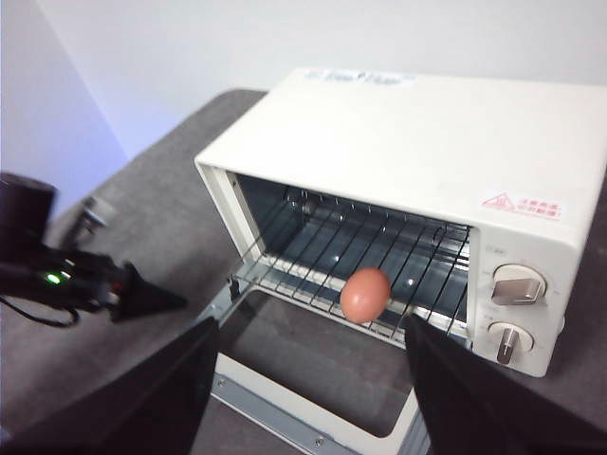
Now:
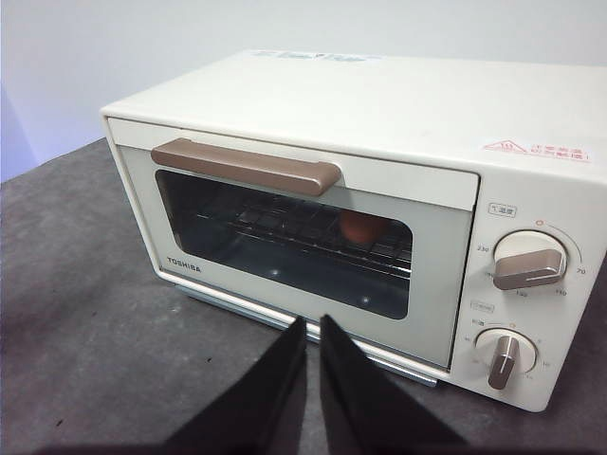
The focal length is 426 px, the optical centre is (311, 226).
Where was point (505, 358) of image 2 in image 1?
[506, 346]
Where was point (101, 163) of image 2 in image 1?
[180, 155]
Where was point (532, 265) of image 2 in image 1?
[517, 291]
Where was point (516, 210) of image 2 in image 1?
[505, 252]
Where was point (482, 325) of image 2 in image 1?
[491, 319]
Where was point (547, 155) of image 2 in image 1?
[529, 213]
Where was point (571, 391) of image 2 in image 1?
[575, 356]
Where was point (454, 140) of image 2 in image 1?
[462, 195]
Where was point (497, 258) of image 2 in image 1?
[496, 279]
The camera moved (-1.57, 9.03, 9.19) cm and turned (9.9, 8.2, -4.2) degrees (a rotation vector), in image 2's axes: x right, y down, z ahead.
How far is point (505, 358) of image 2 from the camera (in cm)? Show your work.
Match in image 1: (506, 346)
Lens distortion: small
Without the rotation = (506, 346) rotated by (-9.9, -8.2, 4.2) degrees = (435, 434)
Shift in y = 434 − 358 = 76 px
Pixels from centre = 434 − 226 = 208 px
Depth = (focal length × move down − pixels from centre × move ahead) ÷ shift = (426 × 9.03 − 208 × 9.19) ÷ 76 = (3846.78 − 1911.52) ÷ 76 = 1935.26 ÷ 76 = 25.5 cm
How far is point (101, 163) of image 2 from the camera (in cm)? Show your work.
Match in image 1: (180, 155)
Lens distortion: small
Without the rotation = (180, 155) rotated by (-9.9, -8.2, 4.2) degrees = (116, 215)
Shift in y = 215 − 163 = 52 px
Pixels from centre = 215 − 226 = -11 px
Depth = (focal length × move down − pixels from centre × move ahead) ÷ shift = (426 × 9.03 − (-11) × 9.19) ÷ 52 = (3846.78 − (-101.09)) ÷ 52 = 3947.87 ÷ 52 = 75.9 cm
